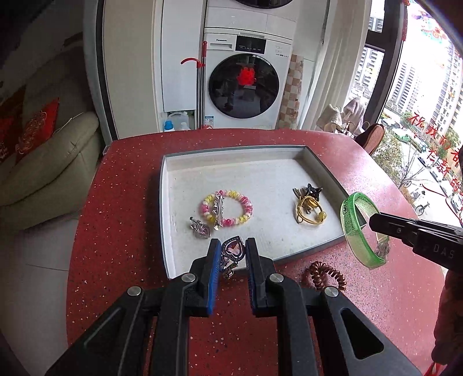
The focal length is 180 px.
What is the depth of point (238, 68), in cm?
93.2
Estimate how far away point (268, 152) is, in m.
0.340
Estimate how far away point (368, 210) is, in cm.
15.2
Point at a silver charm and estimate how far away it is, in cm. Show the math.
Pixel: (200, 228)
Endpoints: (190, 223), (210, 236)
Size in pixels = √((210 − 190)² + (236 − 223)²) = 24 px
True size ≈ 3.2 cm
Depth = focal length × true size / size in pixels = 180 × 3.2 / 24 = 24.0 cm
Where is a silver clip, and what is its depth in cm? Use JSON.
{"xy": [218, 211], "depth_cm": 24.1}
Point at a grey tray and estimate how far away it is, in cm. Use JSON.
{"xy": [162, 202], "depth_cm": 22.8}
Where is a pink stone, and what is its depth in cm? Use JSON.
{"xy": [231, 247], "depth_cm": 12.9}
